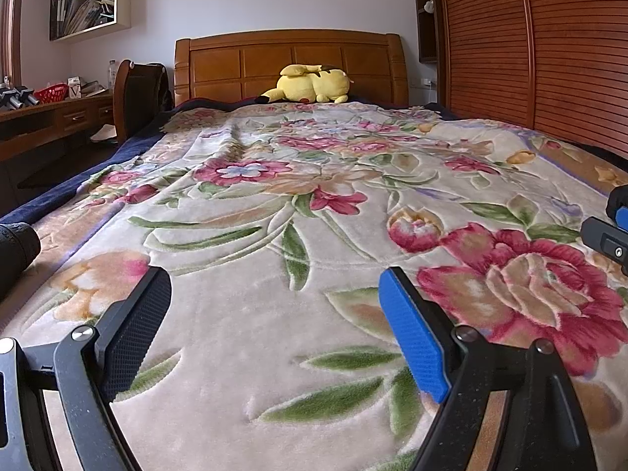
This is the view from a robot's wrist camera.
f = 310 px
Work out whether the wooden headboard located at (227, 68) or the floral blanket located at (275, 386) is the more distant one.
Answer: The wooden headboard
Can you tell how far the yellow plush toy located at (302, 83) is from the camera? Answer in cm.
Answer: 148.0 cm
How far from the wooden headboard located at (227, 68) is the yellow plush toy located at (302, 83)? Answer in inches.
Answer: 19.3 in
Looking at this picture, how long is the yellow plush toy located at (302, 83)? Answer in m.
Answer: 0.367 m
